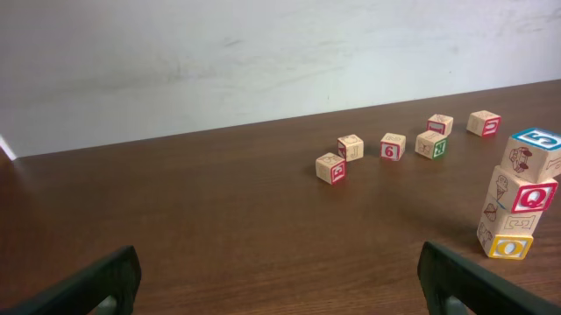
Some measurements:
1. Could you tell me how far to the left or right the top block is from the fingers?
Right by 0.196 m
2. How far forward until the jaws are level with the top block?
0.128 m
